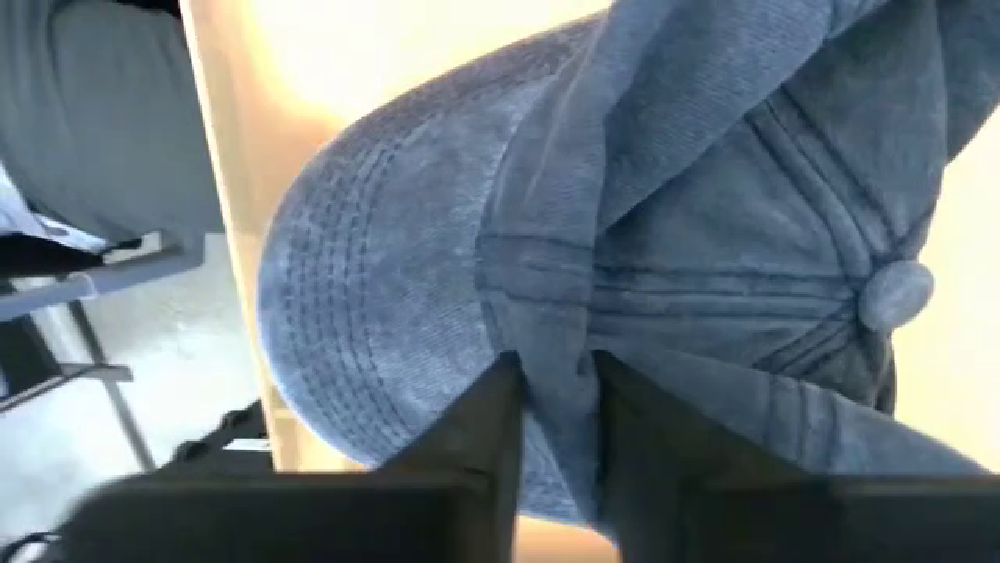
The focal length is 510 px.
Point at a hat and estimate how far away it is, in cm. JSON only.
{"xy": [644, 194], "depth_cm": 9.2}
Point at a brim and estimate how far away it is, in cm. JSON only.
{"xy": [369, 313], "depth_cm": 11.7}
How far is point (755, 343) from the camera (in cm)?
10.3
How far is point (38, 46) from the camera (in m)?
0.44
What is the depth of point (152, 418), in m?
1.37
